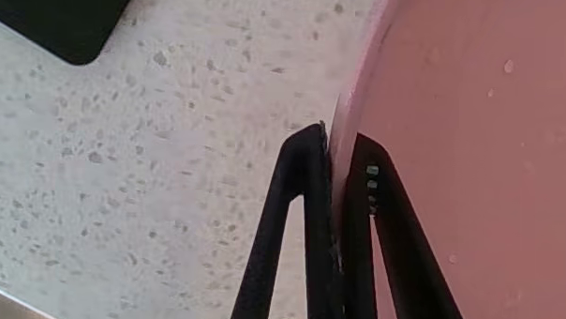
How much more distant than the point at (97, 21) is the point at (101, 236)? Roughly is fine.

The point at (101, 236) is 4 cm farther back.

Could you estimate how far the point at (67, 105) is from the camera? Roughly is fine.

20 cm from the camera.

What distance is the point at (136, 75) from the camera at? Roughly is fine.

Looks like 20 cm.

